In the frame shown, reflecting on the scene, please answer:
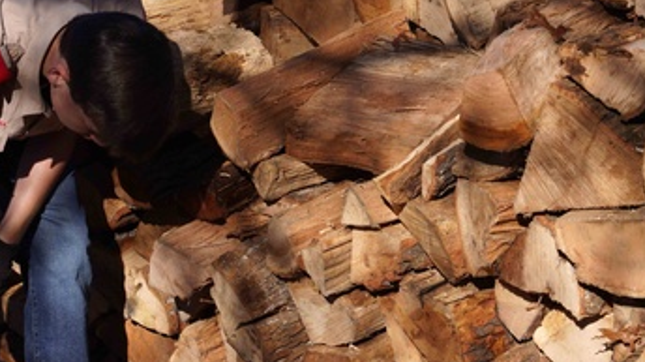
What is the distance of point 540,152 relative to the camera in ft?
9.96

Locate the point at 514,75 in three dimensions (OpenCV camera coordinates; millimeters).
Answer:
(396, -216, 3083)

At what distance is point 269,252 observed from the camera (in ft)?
12.2

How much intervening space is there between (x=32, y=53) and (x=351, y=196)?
793 millimetres

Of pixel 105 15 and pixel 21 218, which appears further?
pixel 21 218

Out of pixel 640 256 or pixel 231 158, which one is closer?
pixel 640 256

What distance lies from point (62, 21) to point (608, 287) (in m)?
1.37

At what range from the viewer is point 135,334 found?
14.3 ft

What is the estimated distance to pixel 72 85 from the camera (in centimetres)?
319

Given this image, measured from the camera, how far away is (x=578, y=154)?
297cm

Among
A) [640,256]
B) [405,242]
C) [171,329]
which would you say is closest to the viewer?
[640,256]

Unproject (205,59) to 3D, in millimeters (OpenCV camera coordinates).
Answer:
(-312, -324, 4003)

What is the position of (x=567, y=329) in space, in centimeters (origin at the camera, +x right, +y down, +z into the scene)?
(52, 31, 315)

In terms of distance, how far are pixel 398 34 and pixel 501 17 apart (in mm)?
359

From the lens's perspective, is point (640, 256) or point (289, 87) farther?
point (289, 87)

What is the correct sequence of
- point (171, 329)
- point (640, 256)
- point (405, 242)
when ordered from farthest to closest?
point (171, 329), point (405, 242), point (640, 256)

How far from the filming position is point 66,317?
157 inches

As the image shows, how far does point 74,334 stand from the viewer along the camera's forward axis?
3992mm

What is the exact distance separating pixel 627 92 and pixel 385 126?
70 centimetres

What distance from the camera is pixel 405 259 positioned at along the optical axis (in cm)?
347

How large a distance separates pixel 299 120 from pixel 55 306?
0.90 m

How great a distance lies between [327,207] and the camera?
3.63 m

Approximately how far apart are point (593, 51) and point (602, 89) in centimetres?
8
